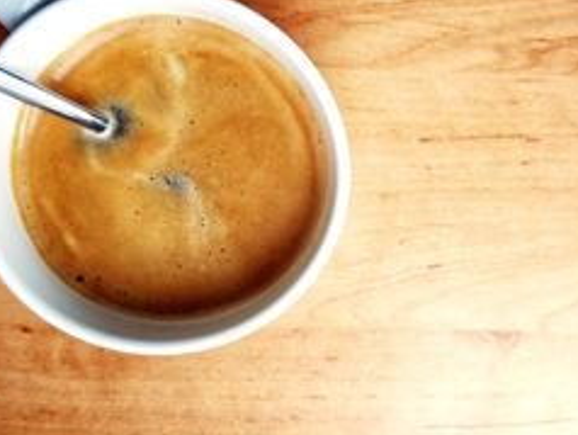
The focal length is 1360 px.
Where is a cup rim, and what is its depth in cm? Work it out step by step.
Location: (210, 321)
Edges: (40, 10), (278, 317)
Apparent size = √((278 - 40)² + (317 - 10)²) = 388 px
Actual size ≈ 8.9 cm
Depth = focal length × actual size / apparent size = 1360 × 8.9 / 388 = 31.2 cm
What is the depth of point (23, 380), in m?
0.351
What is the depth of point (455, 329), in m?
0.354
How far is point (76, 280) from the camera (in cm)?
33.5
